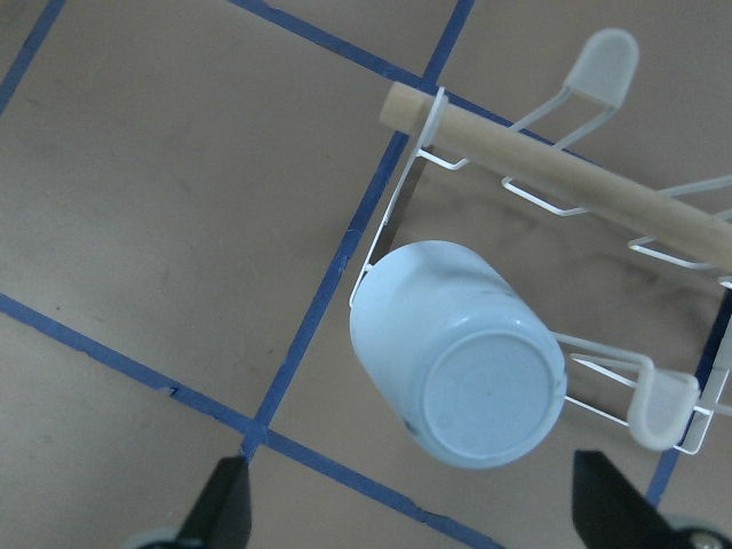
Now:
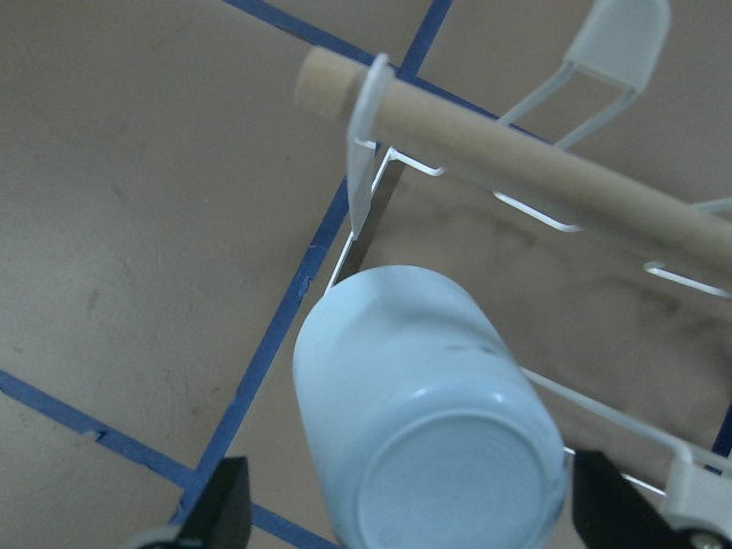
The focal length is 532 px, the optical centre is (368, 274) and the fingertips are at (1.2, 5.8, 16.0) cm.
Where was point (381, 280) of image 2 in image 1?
[422, 250]
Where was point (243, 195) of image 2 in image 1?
[290, 187]
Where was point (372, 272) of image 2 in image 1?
[412, 246]
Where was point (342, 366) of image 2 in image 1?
[403, 310]
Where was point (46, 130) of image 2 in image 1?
[120, 133]
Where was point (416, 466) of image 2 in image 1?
[462, 370]
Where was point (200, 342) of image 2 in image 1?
[256, 312]
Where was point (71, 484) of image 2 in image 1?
[149, 432]
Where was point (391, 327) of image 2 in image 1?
[437, 281]
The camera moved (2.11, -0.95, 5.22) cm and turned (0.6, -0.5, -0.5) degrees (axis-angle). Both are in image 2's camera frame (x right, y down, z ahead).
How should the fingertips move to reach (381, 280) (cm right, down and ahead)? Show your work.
Same point in image 1: (422, 250)
Lens distortion: small
Corrected for the turn = (422, 250) rotated by (-0.6, 0.5, 0.5) degrees = (427, 256)
Disparity in x = 427 − 381 = 46 px
Pixels from centre = 427 − 368 = 59 px
Depth = (focal length × move right − pixels from centre × move ahead) ÷ disparity = (532 × 2.11 − 59 × 5.22) ÷ 46 = (1122.52 − 307.98) ÷ 46 = 814.54 ÷ 46 = 17.7 cm
Right of the camera = (x − centre x) × depth ÷ focal length = (381 − 368) × 17.7 ÷ 532 = 0.4 cm
Down from the camera = (y − centre y) × depth ÷ focal length = (280 − 274) × 17.7 ÷ 532 = 0.2 cm
From the fingertips = (right, down, depth) − fingertips = (0.4, 0.2, 17.7) − (1.2, 5.8, 16.0) = (-0.8, -5.6, 1.7) cm
Between the fingers? no
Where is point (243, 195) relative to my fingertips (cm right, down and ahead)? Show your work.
Same point in image 1: (290, 187)
Lens distortion: small
Corrected for the turn = (290, 187) rotated by (-0.6, 0.5, 0.5) degrees = (296, 192)
Disparity in x = 296 − 243 = 53 px
Pixels from centre = 296 − 368 = -72 px
Depth = (focal length × move right − pixels from centre × move ahead) ÷ disparity = (532 × 2.11 − (-72) × 5.22) ÷ 53 = (1122.52 − (-375.84)) ÷ 53 = 1498.36 ÷ 53 = 28.3 cm
Right of the camera = (x − centre x) × depth ÷ focal length = (243 − 368) × 28.3 ÷ 532 = -6.6 cm
Down from the camera = (y − centre y) × depth ÷ focal length = (195 − 274) × 28.3 ÷ 532 = -4.2 cm
From the fingertips = (right, down, depth) − fingertips = (-6.6, -4.2, 28.3) − (1.2, 5.8, 16.0) = (-7.8, -10.0, 12.3) cm
Between the fingers? no
